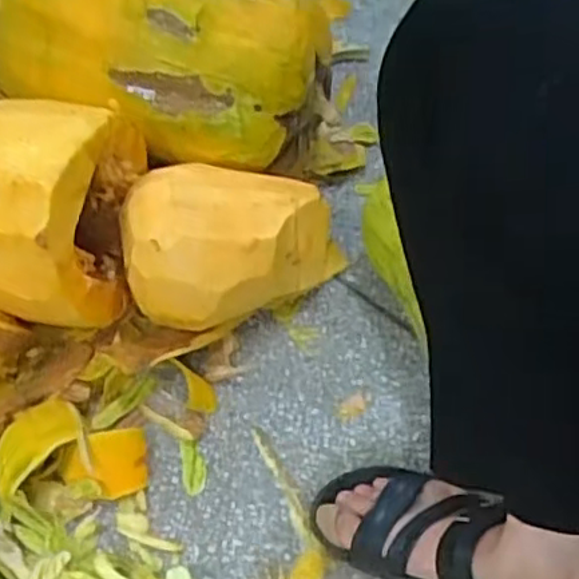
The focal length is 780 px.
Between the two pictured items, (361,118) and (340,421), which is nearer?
(340,421)

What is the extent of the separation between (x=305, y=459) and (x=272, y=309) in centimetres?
14.8

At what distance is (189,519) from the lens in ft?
2.074

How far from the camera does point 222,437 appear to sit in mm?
668

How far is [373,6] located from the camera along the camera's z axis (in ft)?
2.882

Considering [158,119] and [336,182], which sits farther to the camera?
[336,182]

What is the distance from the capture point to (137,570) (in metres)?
0.599

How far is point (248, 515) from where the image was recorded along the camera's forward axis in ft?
2.081

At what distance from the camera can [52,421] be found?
0.631 m

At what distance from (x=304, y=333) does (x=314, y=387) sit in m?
0.055

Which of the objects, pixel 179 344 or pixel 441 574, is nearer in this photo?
pixel 441 574

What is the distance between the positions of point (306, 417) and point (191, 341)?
0.122 m

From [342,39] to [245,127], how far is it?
0.251 m

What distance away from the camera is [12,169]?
1.859 feet

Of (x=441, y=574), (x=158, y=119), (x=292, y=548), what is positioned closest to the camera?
(x=441, y=574)

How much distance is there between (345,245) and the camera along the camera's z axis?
0.766 metres

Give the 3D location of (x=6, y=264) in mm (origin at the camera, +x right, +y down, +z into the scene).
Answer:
(-219, -20, 596)

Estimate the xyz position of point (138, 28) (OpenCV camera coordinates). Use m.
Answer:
(-0.124, -0.212, 0.650)

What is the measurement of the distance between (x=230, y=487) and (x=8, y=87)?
41.5cm

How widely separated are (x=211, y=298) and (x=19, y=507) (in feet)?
0.756

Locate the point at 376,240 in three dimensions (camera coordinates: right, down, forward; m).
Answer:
(0.074, -0.042, 0.686)

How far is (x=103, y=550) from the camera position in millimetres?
611

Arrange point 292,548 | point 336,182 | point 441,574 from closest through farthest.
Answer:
point 441,574
point 292,548
point 336,182
